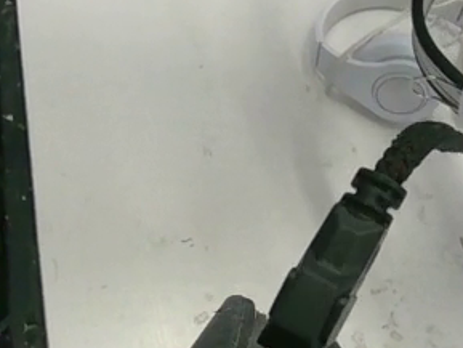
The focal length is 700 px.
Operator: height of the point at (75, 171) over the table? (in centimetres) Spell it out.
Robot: Zero centimetres.
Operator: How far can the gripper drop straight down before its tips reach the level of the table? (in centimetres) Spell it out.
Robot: Thirty-five centimetres.
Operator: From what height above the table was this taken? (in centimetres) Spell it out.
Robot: Forty-eight centimetres.
